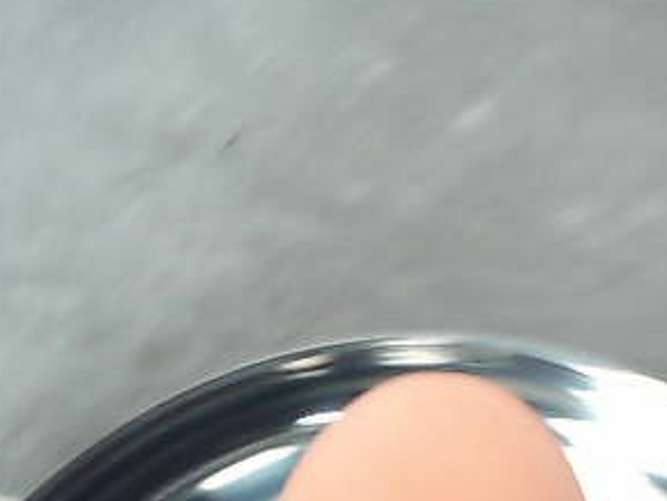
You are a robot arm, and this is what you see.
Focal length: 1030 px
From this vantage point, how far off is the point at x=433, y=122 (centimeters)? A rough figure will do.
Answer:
It's roughly 50 cm from the lens.
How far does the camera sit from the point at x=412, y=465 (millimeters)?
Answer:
It's about 113 mm away.
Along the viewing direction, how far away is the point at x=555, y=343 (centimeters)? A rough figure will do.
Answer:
It's 41 cm away.
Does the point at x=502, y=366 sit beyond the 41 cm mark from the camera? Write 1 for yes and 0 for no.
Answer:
0
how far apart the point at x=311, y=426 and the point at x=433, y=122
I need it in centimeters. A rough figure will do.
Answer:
Somewhere around 27 cm.
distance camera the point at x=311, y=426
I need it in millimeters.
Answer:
261 mm.
